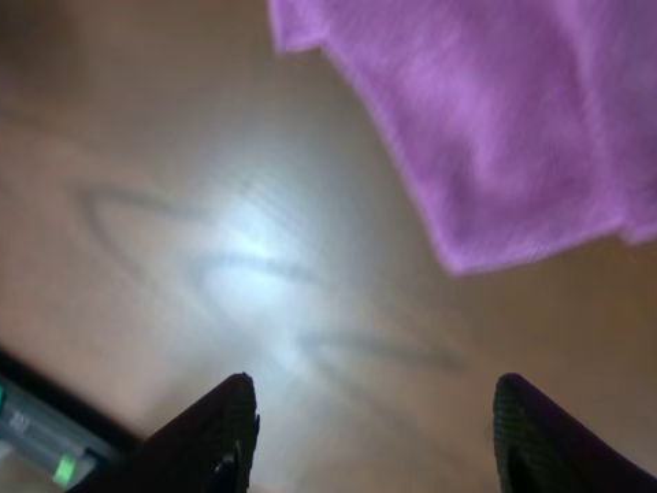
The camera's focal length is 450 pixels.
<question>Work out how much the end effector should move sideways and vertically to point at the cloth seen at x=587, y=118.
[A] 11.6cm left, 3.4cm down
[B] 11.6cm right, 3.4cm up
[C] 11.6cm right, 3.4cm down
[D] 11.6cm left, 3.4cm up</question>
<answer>[B]</answer>
